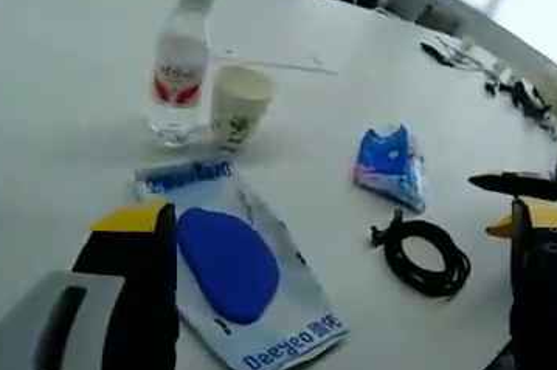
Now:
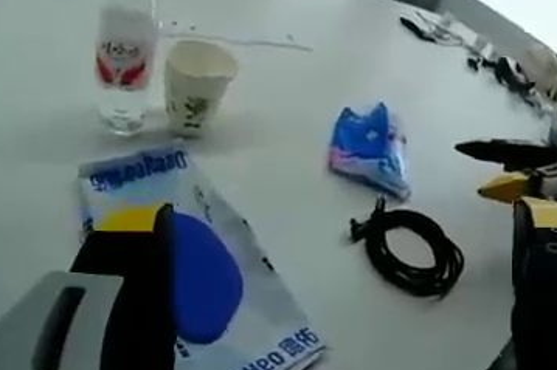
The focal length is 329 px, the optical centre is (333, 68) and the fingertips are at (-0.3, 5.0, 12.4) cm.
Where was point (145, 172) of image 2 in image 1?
[196, 179]
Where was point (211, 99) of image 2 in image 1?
[253, 119]
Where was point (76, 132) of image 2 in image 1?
[127, 141]
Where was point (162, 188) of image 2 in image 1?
[209, 192]
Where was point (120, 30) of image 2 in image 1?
[177, 55]
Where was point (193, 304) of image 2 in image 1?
[235, 290]
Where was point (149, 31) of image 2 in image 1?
[203, 57]
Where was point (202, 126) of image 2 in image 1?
[243, 141]
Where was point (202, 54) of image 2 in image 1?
[249, 80]
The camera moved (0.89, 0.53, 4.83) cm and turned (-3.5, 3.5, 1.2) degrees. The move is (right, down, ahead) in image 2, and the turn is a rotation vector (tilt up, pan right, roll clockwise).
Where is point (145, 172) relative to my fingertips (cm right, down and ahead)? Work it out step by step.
Match in image 1: (196, 179)
Lens distortion: too large to triangulate
Depth by eye ≈ 23.2 cm
Right of the camera ≈ -15.6 cm
Down from the camera ≈ 8.7 cm
Offset = (right, down, depth) - fingertips = (-15.6, 8.7, 23.2) - (-0.3, 5.0, 12.4) = (-15.3, 3.7, 10.8) cm
Between the fingers? no
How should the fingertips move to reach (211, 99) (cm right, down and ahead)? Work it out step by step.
Match in image 1: (253, 119)
Lens distortion: too large to triangulate
Depth by eye ≈ 29.8 cm
Right of the camera ≈ -11.6 cm
Down from the camera ≈ 3.0 cm
Offset = (right, down, depth) - fingertips = (-11.6, 3.0, 29.8) - (-0.3, 5.0, 12.4) = (-11.3, -2.0, 17.4) cm
Between the fingers? no
